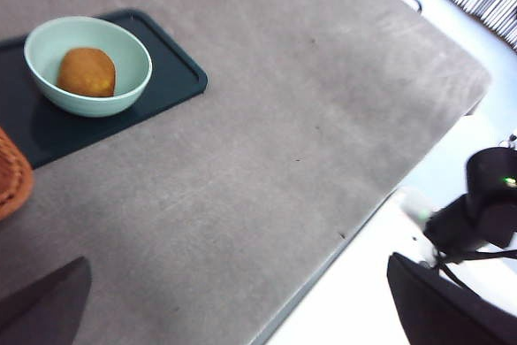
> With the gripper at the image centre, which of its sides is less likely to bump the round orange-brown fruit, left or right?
right
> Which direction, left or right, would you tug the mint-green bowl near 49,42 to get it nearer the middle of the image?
right
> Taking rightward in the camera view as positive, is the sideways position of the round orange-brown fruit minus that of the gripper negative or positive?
negative
